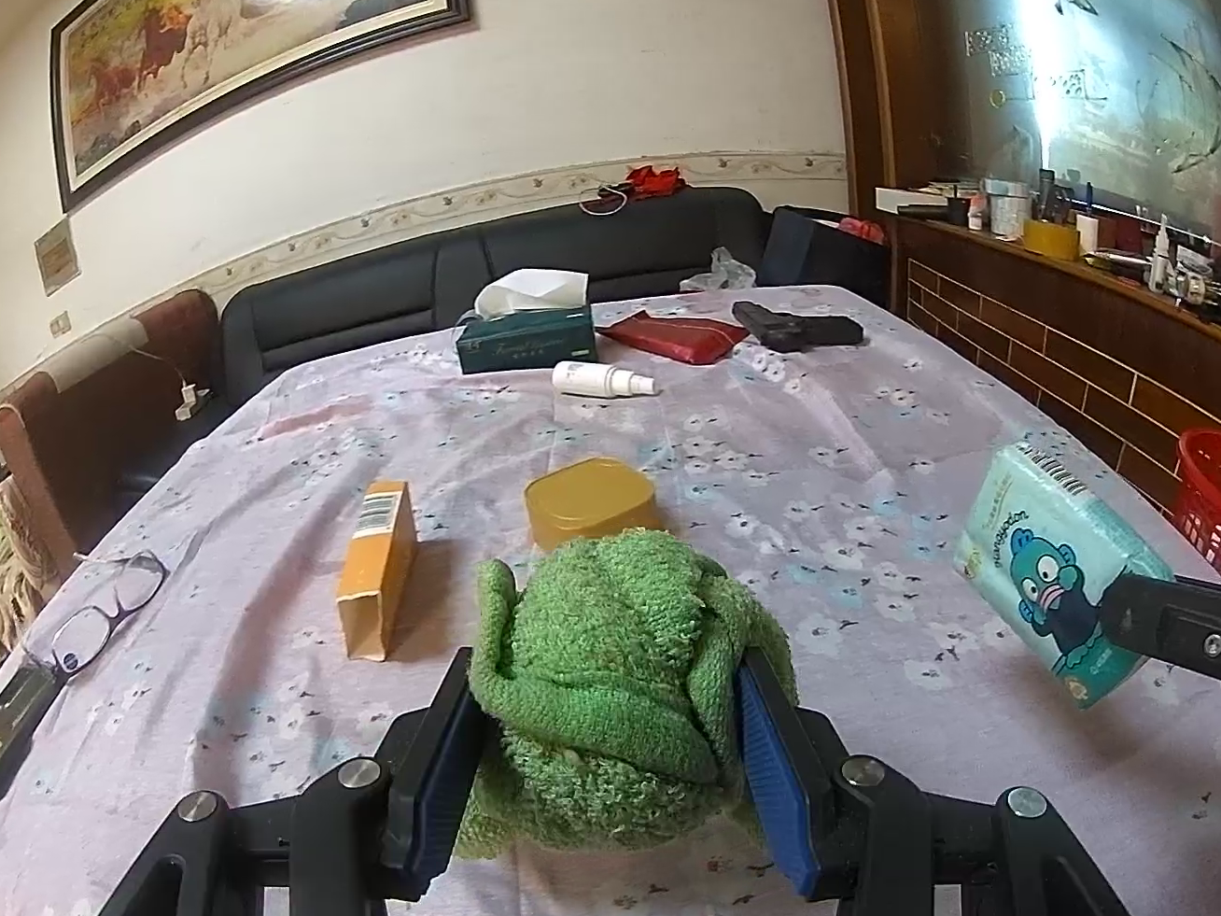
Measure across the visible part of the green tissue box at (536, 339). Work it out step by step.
True size: about 14.3 cm
Opposite edges: (456, 348), (593, 333)
Size in pixels = sqrt((593 - 456)^2 + (348 - 333)^2) = 138 px
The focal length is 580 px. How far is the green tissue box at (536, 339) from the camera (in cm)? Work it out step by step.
Distance from the camera = focal length * true size / size in pixels = 580 * 14.3 / 138 = 60.1 cm
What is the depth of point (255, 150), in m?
1.427
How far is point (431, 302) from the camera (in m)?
1.544
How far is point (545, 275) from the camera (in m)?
0.577
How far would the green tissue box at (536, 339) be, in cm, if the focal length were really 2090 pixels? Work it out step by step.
Distance from the camera = focal length * true size / size in pixels = 2090 * 14.3 / 138 = 216.6 cm
